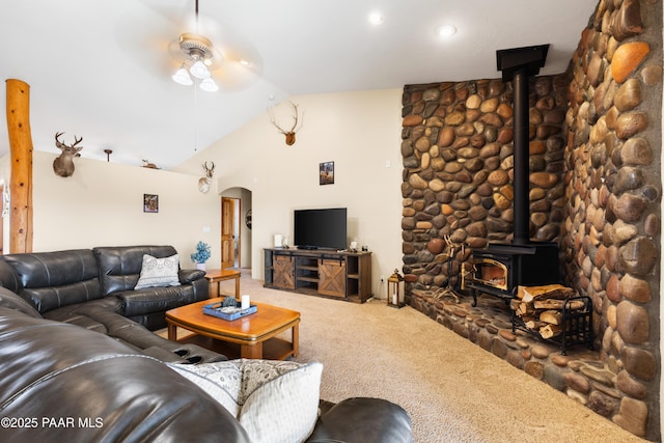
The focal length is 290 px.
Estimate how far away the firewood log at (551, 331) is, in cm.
231.8
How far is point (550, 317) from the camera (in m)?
2.354
